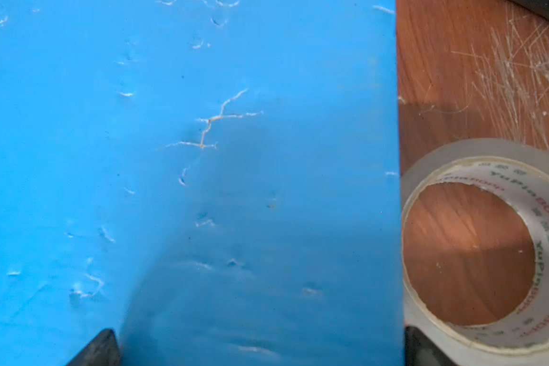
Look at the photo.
**Is the lid located at (x=66, y=131) sitting left or right of the fingertips?**
left

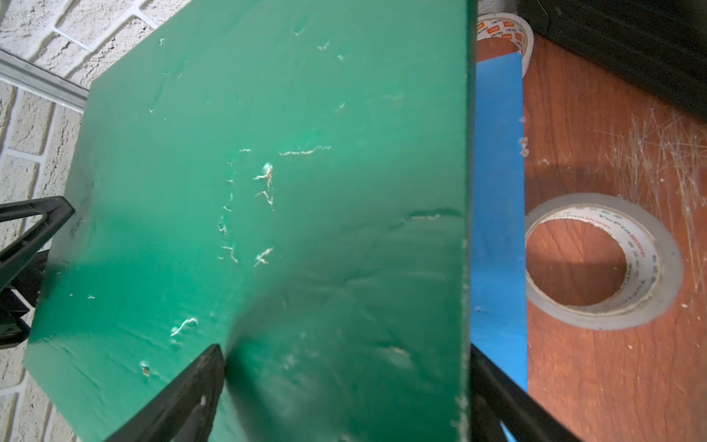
**Is the tape roll located at (x=601, y=264) sitting left or right of the fingertips?**
right

